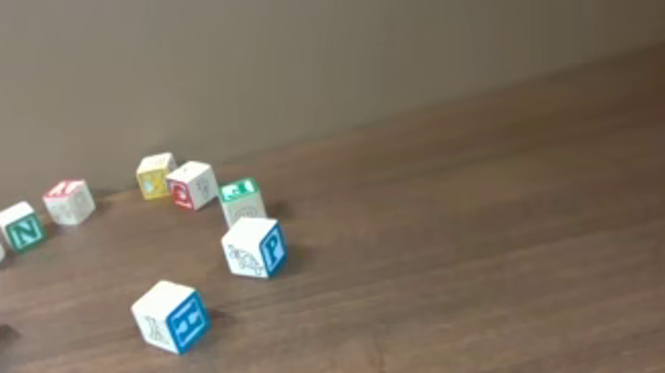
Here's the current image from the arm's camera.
[request] With the photo rotated by two full turns, is the green-edged block at pixel (25, 229) to the right or left of the blue-faced cube at pixel (170, 314)?
A: left B: right
[reply] A: left
[request] If a wiper moved leftward across the whole photo, which would it pass later, the blue-faced cube at pixel (170, 314) or the green-edged block at pixel (25, 229)?
A: the blue-faced cube B: the green-edged block
[reply] B: the green-edged block
[request] With two side-by-side cameras at this spot, which would have the smaller pixel offset between views: the blue-faced cube at pixel (170, 314) or the green-edged block at pixel (25, 229)?
A: the blue-faced cube B: the green-edged block
[reply] B: the green-edged block
[request] If a horizontal line swept up the image from its bottom edge, which would it touch first, the blue-faced cube at pixel (170, 314) or the green-edged block at pixel (25, 229)?
A: the blue-faced cube B: the green-edged block
[reply] A: the blue-faced cube
